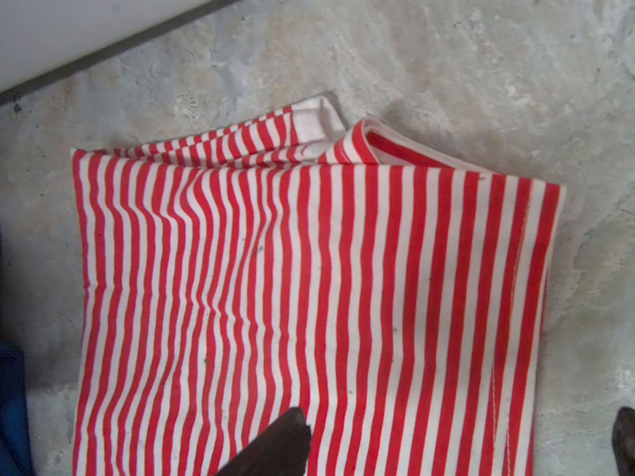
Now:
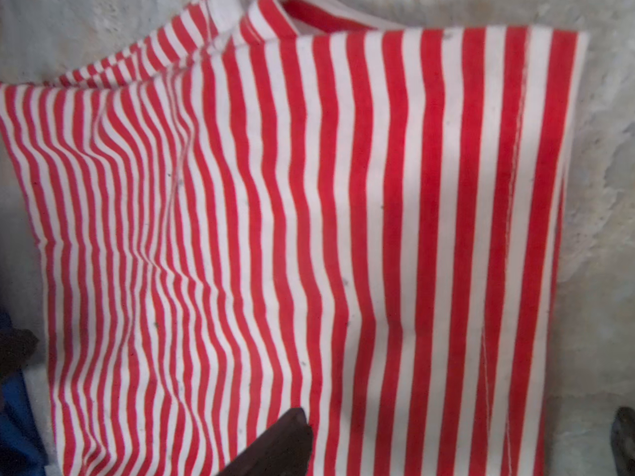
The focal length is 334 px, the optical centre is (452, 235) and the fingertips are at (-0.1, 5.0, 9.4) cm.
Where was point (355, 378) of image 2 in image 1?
[396, 403]
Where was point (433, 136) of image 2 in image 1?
[467, 235]
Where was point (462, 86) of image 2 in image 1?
[488, 207]
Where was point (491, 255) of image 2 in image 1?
[500, 313]
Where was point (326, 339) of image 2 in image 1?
[373, 373]
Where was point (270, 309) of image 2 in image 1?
[329, 348]
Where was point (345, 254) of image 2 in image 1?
[398, 309]
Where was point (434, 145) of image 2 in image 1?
[467, 240]
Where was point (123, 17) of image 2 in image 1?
[202, 108]
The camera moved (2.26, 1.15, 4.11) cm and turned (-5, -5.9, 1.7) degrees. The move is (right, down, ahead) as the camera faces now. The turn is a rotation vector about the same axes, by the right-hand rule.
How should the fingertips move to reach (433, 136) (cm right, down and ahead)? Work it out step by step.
Same point in image 1: (467, 235)
Lens distortion: small, but non-square pixels can throw off triangulation
Estimated depth ≈ 9.3 cm
Right of the camera = (x - centre x) * depth / focal length = (433 - 452) * 9.3 / 334 = -0.5 cm
Down from the camera = (y - centre y) * depth / focal length = (136 - 235) * 9.3 / 334 = -2.8 cm
Offset = (right, down, depth) - fingertips = (-0.5, -2.8, 9.3) - (-0.1, 5.0, 9.4) = (-0.4, -7.8, -0.1) cm
Would the fingertips close on that exact spot? no
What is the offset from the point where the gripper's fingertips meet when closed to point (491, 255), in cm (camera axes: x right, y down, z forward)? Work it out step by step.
Same point in image 1: (500, 313)
Lens distortion: small
Without the rotation = (500, 313) rotated by (5, 5.9, -1.7) degrees = (537, 282)
Parallax in x = 537 - 491 = 46 px
Pixels from centre = 537 - 452 = 85 px
Depth = (focal length * move right - pixels from centre * move ahead) / parallax = (334 * 2.26 - 85 * 4.11) / 46 = (754.84 - 349.35) / 46 = 405.49 / 46 = 8.8 cm
Right of the camera = (x - centre x) * depth / focal length = (491 - 452) * 8.8 / 334 = 1.0 cm
Down from the camera = (y - centre y) * depth / focal length = (255 - 235) * 8.8 / 334 = 0.5 cm
Offset = (right, down, depth) - fingertips = (1.0, 0.5, 8.8) - (-0.1, 5.0, 9.4) = (1.1, -4.5, -0.6) cm
Would the fingertips close on that exact spot? no
